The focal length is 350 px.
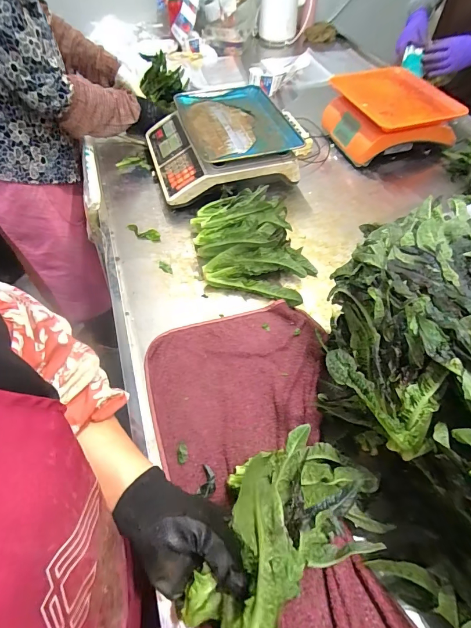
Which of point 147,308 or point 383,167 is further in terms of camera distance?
point 383,167

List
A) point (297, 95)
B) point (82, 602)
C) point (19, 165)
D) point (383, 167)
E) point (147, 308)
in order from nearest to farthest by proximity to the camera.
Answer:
point (82, 602) → point (147, 308) → point (19, 165) → point (383, 167) → point (297, 95)

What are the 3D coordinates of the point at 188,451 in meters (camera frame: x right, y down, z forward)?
(-0.066, 0.190, 0.485)

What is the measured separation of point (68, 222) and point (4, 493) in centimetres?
88.0

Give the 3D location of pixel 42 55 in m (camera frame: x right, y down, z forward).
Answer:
(-0.360, -0.483, 0.627)

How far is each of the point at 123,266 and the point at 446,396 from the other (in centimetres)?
58.3

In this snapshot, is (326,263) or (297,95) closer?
(326,263)

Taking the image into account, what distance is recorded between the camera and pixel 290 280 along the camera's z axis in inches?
26.50

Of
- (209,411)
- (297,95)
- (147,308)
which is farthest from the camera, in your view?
(297,95)

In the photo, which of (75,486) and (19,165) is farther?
(19,165)

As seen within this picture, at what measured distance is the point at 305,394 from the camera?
0.53 metres

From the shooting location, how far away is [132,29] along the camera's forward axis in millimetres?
1281

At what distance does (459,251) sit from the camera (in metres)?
0.38

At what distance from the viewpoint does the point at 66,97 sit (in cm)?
70.6

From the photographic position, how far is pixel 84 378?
350mm

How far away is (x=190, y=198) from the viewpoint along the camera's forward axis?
765 mm

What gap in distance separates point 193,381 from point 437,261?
0.37m

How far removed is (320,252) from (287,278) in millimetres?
107

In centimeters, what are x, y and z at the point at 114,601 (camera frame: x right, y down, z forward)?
(-9.7, 23.1, 28.4)

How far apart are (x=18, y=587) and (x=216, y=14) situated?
1.57 metres

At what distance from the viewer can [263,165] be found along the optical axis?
0.76 m

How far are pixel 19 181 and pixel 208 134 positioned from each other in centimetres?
45.6

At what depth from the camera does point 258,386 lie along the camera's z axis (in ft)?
1.78
